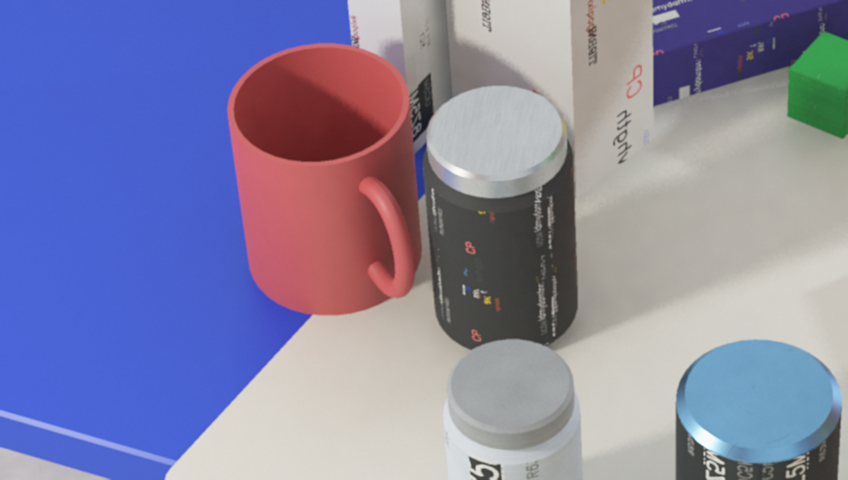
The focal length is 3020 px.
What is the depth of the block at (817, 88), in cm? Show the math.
Physical size: about 4.8 cm
Endpoints: (817, 38), (817, 128)
Apparent size = 128 - 38 = 90 px
Distance = focal length * physical size / apparent size = 3020 * 4.8 / 90 = 161.1 cm
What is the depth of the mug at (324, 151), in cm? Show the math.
Physical size: about 13.9 cm
Endpoints: (309, 45), (348, 313)
Apparent size = sqrt((348 - 309)^2 + (313 - 45)^2) = 271 px
Distance = focal length * physical size / apparent size = 3020 * 13.9 / 271 = 154.9 cm
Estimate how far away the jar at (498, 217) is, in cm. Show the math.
Physical size: about 7.2 cm
Endpoints: (427, 220), (574, 214)
Apparent size = sqrt((574 - 427)^2 + (220 - 214)^2) = 147 px
Distance = focal length * physical size / apparent size = 3020 * 7.2 / 147 = 147.9 cm
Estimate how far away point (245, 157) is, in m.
1.499
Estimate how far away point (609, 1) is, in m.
1.533
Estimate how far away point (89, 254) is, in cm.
159.6
